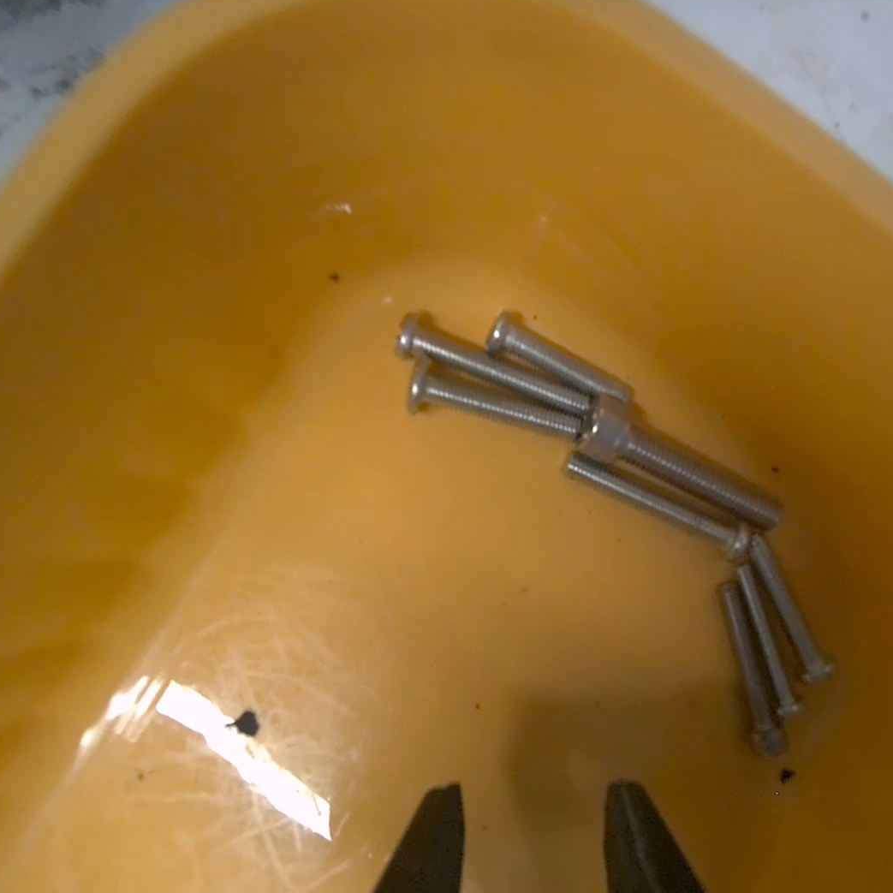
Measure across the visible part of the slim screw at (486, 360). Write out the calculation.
Actual span ≈ 4.1 cm
Edges: (400, 331), (582, 392)
Span in pixels = √((582 − 400)² + (392 − 331)²) = 192 px
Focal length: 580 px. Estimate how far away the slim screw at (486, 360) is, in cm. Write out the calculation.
Depth = focal length × actual span / span in pixels = 580 × 4.1 / 192 = 12.4 cm
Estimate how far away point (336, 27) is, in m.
0.072
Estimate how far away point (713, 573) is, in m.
0.132
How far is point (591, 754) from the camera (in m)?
0.126
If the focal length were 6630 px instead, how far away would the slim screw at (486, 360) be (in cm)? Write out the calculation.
Depth = focal length × actual span / span in pixels = 6630 × 4.1 / 192 = 141.6 cm
